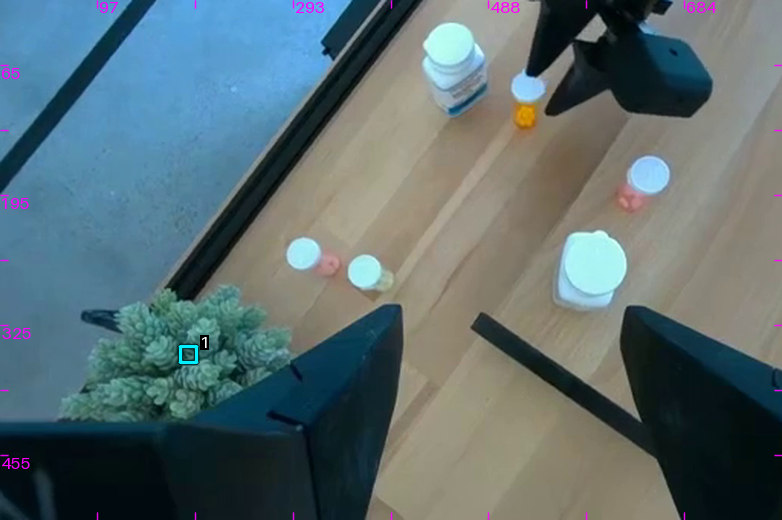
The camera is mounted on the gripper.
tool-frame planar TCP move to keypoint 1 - left by 20 centimetres and down by 12 centimetres
